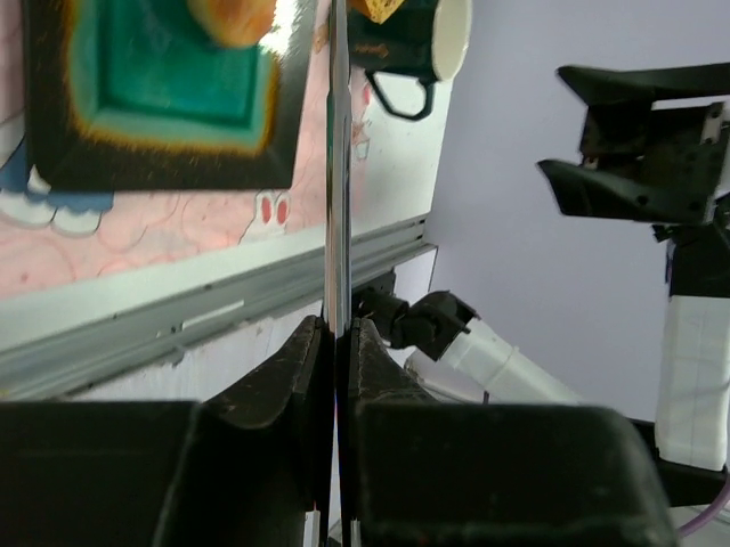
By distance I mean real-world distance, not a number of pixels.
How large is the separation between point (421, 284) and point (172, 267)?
581 millimetres

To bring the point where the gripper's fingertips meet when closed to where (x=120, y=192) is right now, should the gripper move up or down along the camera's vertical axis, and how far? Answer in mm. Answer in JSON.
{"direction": "up", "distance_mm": 66}

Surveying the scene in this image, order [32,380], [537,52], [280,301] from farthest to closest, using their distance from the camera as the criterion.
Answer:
1. [537,52]
2. [280,301]
3. [32,380]

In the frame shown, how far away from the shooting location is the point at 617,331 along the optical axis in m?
0.747

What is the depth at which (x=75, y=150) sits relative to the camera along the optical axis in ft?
0.755

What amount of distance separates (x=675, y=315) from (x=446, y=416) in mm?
491

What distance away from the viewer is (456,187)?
819mm

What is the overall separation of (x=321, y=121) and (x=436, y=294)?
26.8cm

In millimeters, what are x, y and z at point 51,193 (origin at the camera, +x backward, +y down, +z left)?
(-244, -47, 167)

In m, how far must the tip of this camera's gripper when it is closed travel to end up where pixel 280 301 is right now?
0.329

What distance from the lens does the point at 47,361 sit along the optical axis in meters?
0.274

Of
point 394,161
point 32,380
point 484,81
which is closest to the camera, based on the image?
point 32,380

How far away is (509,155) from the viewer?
76.6cm

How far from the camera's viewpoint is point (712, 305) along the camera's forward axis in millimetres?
403

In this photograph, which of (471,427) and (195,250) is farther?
(195,250)

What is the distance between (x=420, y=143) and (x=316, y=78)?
0.954ft

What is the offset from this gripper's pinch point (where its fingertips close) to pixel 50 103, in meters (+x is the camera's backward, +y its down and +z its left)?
(-0.064, -0.101, 0.142)

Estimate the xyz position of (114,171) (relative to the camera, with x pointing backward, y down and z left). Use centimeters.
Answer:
(-25.1, -6.0, 13.6)

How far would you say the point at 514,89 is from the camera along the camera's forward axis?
73.7cm

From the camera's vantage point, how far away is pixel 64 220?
0.833ft

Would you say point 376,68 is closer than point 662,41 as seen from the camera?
Yes

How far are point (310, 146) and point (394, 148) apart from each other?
19.5 centimetres

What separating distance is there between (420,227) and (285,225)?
425 millimetres

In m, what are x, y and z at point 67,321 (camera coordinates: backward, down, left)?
(-0.274, 0.027, 0.178)

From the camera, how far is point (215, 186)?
1.038ft

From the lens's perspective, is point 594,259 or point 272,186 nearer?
point 272,186

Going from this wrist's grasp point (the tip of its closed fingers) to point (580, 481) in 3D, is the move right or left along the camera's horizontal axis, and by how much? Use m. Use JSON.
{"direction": "right", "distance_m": 0.021}
